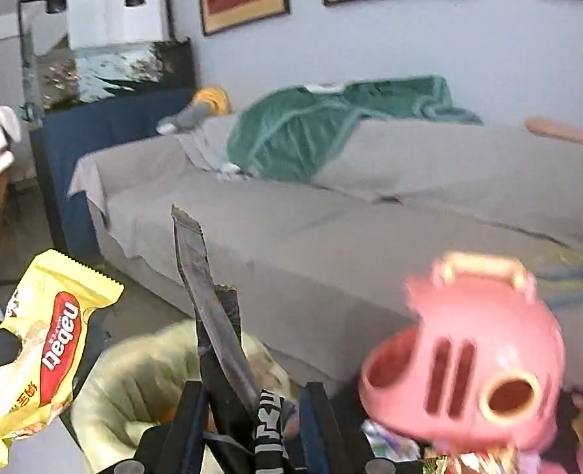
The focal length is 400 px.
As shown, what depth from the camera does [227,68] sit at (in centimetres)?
214.2

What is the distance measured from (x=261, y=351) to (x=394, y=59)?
4.559 ft

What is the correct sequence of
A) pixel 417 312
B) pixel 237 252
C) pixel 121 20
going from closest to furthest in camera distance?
1. pixel 417 312
2. pixel 237 252
3. pixel 121 20

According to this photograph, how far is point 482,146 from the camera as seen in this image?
1.146 m

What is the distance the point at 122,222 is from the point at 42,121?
30.53 inches

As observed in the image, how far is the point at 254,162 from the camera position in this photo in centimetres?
176.4

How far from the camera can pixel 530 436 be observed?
29.9cm

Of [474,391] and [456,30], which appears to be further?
[456,30]

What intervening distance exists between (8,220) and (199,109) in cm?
257.5

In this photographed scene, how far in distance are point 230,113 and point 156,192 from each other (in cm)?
78.2

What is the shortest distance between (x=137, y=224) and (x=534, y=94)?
1.519 metres

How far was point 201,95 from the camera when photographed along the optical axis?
7.235 ft

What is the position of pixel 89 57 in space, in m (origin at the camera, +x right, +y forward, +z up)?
(-1.090, 1.901, 1.049)

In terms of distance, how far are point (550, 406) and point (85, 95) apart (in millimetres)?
2351

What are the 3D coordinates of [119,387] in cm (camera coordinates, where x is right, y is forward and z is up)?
(-20.8, 43.0, -17.9)

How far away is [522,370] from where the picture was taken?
11.00 inches

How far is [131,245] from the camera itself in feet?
5.106

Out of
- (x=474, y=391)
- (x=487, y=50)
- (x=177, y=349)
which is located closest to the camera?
(x=474, y=391)

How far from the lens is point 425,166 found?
1277 millimetres

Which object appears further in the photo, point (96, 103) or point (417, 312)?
point (96, 103)

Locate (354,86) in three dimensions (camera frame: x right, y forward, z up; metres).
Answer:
(0.267, 1.574, 0.624)

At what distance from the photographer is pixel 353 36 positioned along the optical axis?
1.554 metres

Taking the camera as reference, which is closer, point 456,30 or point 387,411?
point 387,411
